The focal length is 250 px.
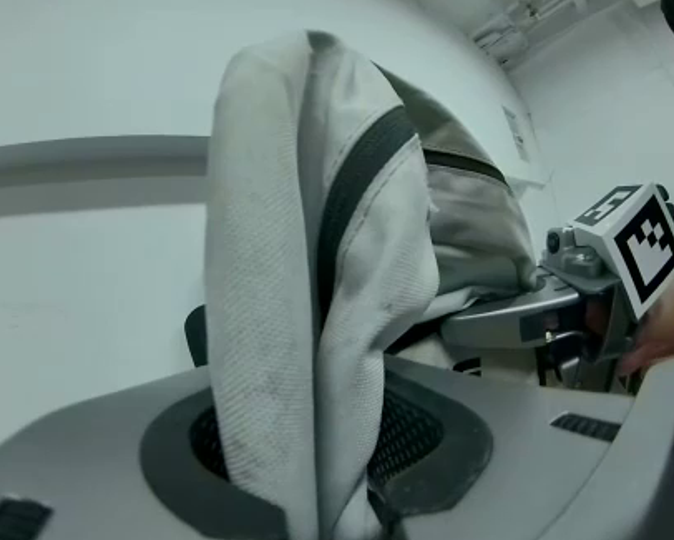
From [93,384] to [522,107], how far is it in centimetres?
394.3

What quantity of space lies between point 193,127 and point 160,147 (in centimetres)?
11.7

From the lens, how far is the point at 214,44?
52.9 cm

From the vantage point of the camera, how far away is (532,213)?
2076mm

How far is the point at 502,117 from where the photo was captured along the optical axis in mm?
1733

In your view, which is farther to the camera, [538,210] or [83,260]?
[538,210]

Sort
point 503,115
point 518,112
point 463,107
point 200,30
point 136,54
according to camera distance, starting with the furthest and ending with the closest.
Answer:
point 518,112 → point 503,115 → point 463,107 → point 200,30 → point 136,54

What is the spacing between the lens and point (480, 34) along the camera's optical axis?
1.66 meters

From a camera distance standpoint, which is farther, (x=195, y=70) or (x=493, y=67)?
(x=493, y=67)

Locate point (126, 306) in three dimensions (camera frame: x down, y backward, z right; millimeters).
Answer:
(122, -559, -573)

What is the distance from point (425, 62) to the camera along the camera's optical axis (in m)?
1.18

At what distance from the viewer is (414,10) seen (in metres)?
1.25

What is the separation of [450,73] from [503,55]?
161.9cm

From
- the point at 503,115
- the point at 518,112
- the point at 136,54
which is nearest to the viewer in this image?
the point at 136,54

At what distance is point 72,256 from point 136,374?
381mm

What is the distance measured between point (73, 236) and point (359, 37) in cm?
140.3

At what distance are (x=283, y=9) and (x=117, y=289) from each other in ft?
3.92

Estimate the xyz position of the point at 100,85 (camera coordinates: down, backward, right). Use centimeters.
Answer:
(-45.6, -36.3, -60.1)

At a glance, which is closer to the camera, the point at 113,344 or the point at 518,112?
the point at 113,344

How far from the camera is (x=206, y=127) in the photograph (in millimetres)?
532

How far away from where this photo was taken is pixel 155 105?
0.45m

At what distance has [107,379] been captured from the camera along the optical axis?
51.7 cm

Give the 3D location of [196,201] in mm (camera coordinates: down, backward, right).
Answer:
(-200, -667, -425)
